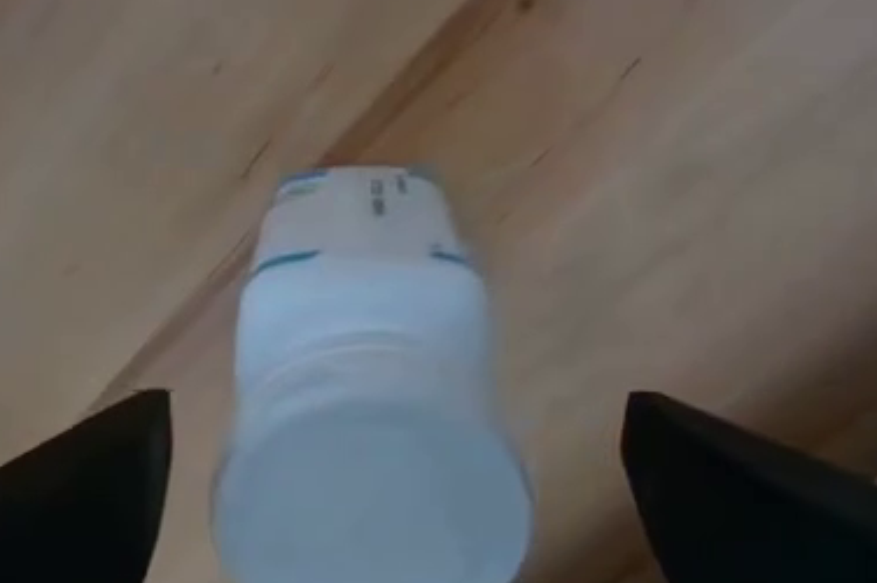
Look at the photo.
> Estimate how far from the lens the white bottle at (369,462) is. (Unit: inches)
around 3.4 inches
